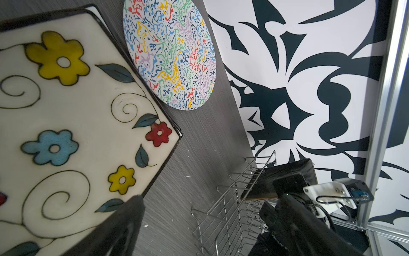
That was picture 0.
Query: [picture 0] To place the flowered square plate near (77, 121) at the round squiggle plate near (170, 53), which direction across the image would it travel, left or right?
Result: right
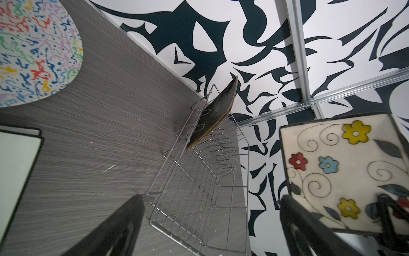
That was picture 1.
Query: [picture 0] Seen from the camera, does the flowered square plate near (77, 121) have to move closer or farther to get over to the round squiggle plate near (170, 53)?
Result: farther
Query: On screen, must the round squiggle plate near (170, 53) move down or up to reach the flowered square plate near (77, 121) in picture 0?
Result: down
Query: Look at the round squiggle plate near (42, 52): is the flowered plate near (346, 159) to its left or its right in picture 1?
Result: right
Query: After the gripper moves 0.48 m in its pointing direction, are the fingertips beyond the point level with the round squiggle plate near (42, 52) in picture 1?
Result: Yes.
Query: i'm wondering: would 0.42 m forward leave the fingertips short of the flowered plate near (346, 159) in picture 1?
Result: No.
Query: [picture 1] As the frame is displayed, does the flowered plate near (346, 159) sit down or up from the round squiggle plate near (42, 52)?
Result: down
